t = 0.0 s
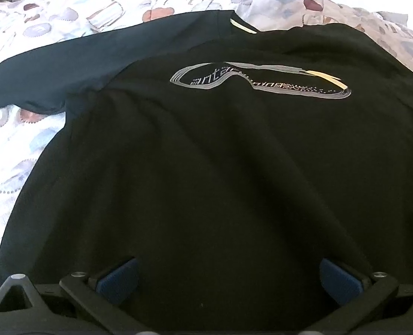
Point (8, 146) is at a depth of 12 inches.
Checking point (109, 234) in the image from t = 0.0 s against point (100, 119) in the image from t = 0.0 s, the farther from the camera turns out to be point (100, 119) in the image from t = 0.0 s.
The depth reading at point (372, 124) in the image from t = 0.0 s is 10 inches.
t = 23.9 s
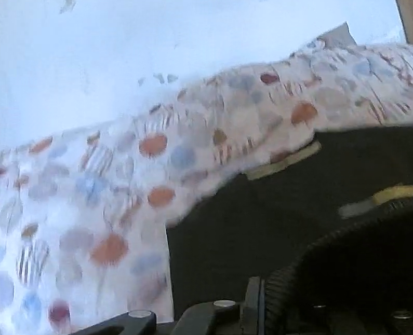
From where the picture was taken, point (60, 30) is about 61 inches away.
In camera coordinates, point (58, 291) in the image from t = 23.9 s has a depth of 21 inches.
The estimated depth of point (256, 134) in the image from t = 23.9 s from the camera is 30 inches.
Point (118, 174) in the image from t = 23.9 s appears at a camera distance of 30 inches.
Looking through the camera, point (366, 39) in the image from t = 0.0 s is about 15 inches away.
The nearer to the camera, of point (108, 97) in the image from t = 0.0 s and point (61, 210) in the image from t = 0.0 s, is point (61, 210) in the image from t = 0.0 s.
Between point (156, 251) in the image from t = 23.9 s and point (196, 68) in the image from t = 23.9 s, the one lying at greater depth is point (196, 68) in the image from t = 23.9 s.
